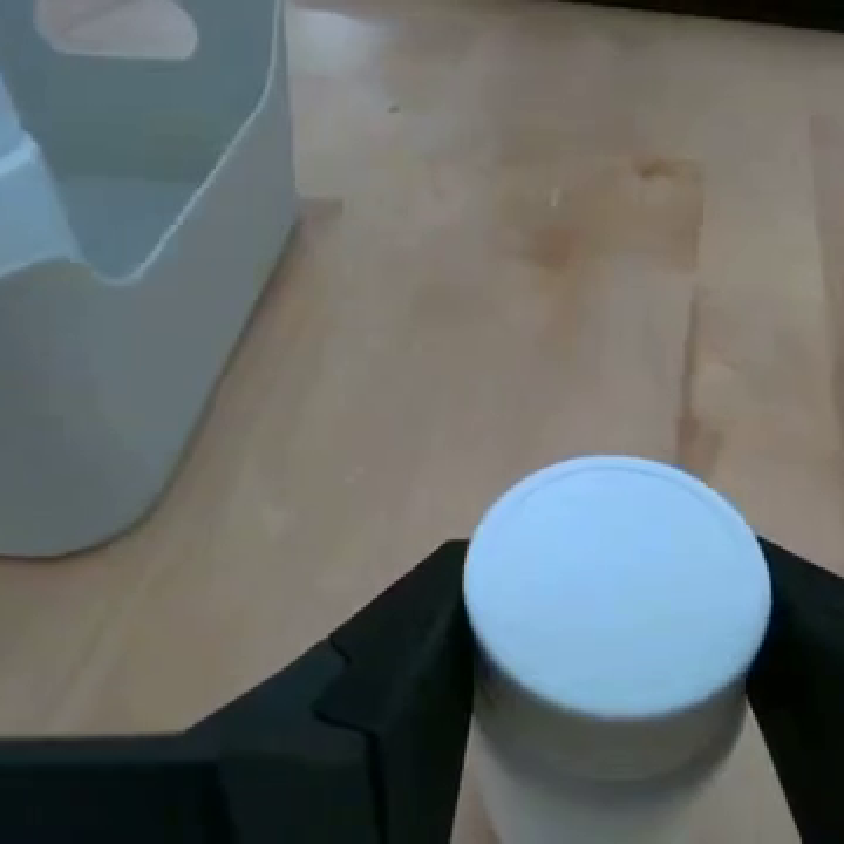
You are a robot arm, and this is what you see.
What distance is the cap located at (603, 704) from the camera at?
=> 3 in.
